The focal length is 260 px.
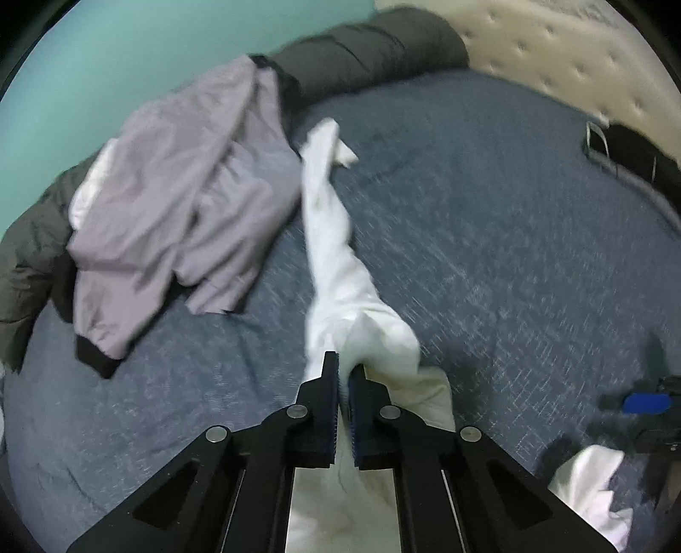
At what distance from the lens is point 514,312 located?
0.20 metres

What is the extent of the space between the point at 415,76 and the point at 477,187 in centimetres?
59.3

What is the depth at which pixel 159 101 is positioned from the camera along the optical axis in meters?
0.27

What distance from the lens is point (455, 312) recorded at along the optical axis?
0.680 feet

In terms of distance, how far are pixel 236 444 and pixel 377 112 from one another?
23.24 inches

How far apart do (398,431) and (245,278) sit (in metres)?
0.23

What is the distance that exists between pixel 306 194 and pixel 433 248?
6.12 inches

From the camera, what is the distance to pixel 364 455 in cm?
6.4

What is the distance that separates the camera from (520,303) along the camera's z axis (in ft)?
0.65

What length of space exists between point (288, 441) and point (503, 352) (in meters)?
0.19

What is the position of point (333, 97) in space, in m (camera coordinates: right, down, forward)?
(-0.021, -0.505, 0.558)

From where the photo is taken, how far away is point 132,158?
23.5 cm

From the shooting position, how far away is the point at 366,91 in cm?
56.6

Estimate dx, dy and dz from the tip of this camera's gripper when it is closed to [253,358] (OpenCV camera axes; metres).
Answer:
(-0.076, 0.025, 0.082)

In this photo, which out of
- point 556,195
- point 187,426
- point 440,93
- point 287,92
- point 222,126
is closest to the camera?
point 187,426

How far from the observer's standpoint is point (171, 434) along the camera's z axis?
0.18 meters

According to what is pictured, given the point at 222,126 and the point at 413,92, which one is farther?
the point at 413,92

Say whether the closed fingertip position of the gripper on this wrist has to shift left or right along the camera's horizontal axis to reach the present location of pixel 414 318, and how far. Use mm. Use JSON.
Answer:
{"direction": "right", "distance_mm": 60}

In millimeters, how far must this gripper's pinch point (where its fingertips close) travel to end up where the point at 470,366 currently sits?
114

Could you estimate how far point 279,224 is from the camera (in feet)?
0.91

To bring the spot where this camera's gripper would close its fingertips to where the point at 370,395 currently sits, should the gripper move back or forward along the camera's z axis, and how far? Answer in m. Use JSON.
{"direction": "back", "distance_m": 0.042}

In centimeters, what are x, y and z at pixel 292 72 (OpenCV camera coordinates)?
(-11.7, -51.2, 45.8)

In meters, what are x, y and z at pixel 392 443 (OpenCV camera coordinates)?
(0.015, 0.046, 0.068)

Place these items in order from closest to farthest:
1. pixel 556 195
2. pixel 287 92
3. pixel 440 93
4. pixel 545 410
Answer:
1. pixel 545 410
2. pixel 556 195
3. pixel 287 92
4. pixel 440 93

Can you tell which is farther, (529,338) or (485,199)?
(485,199)

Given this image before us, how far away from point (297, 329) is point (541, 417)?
22.0 cm
